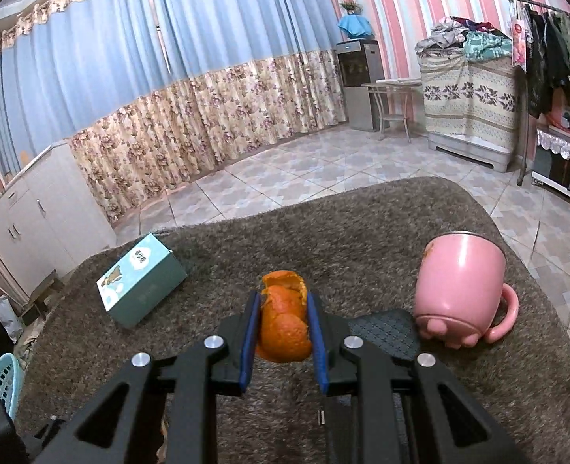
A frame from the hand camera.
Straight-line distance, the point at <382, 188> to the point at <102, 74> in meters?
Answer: approximately 2.28 m
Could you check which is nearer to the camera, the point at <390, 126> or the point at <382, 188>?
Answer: the point at <382, 188>
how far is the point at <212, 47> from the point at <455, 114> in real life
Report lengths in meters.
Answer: approximately 2.09 m
